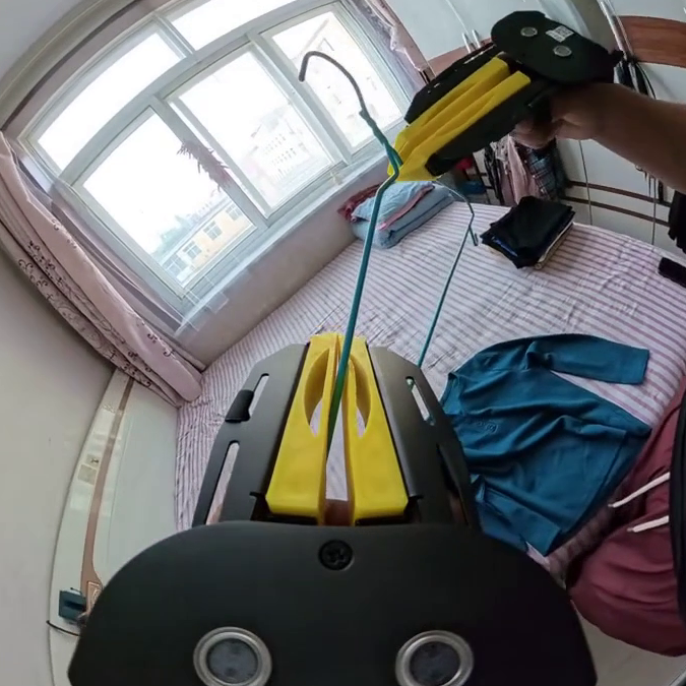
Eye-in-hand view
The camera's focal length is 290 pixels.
Give me the range from the camera to pixel (510, 365). (in centimeters) Tell me briefly.
Maybe 112 cm.

Which is the more faraway one, pixel (509, 247) or pixel (203, 267)? Answer in a sentence.
I think pixel (203, 267).

What is the distance between the camera and pixel (114, 224) in centimeters? Answer in a sentence.
That's 206 cm.

What's the depth of pixel (191, 162) in this frame in centimeters? Answer in a sentence.
It's 213 cm away.

dist pixel (509, 247) to pixel (510, 365) in centimeters? Answer in a sentence.
It comes to 66 cm.

Could you estimate how far pixel (95, 171) is from the camera in centimeters? Tell me briefly.
Estimated at 175 cm.

